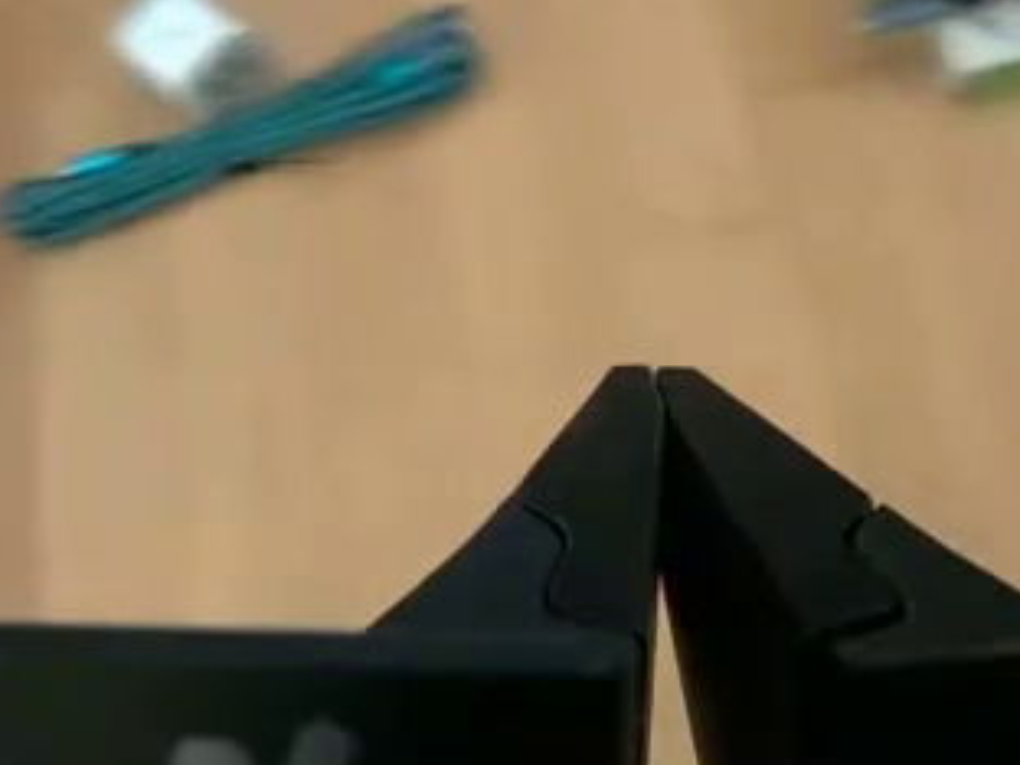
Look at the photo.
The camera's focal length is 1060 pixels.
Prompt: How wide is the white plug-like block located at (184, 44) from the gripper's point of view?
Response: about 33 mm

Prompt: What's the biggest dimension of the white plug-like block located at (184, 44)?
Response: about 47 mm

